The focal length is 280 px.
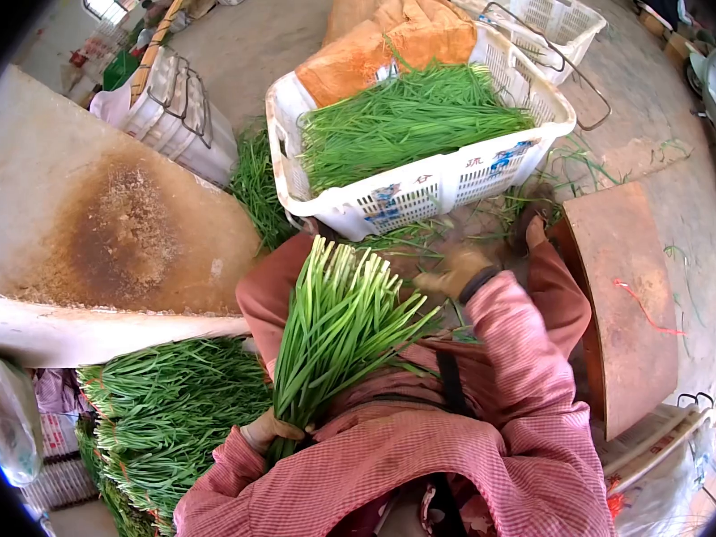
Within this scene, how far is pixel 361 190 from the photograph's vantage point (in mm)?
495

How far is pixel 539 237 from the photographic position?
618 mm

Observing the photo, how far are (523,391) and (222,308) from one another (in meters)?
0.561

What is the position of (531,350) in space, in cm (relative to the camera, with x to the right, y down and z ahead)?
(20.4, 9.8, 26.7)

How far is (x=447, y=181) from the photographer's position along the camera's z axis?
0.557 metres

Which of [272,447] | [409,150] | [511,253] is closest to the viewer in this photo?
[272,447]

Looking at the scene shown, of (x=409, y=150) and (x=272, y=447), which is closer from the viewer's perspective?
(x=272, y=447)

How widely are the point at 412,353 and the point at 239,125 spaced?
4.161ft

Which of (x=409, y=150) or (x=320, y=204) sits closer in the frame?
(x=320, y=204)

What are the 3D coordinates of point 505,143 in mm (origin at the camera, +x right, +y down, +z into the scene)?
(284, -245, 437)

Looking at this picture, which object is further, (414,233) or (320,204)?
(414,233)

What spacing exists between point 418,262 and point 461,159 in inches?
14.97

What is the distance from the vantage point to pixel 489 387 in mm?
381

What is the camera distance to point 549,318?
0.365 metres

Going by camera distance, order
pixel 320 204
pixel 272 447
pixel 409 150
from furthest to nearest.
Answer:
pixel 409 150 > pixel 320 204 > pixel 272 447

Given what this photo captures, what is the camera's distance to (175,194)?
50.4cm

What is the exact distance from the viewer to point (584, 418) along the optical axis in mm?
209

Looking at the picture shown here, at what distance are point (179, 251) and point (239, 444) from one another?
1.236ft

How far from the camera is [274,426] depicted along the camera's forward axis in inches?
13.31

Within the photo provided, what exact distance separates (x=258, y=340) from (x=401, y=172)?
0.403 m

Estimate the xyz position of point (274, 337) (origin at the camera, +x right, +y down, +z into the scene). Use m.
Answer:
(-0.145, 0.119, 0.447)

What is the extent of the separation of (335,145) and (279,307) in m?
0.439

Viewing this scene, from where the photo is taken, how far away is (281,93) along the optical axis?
2.135 ft
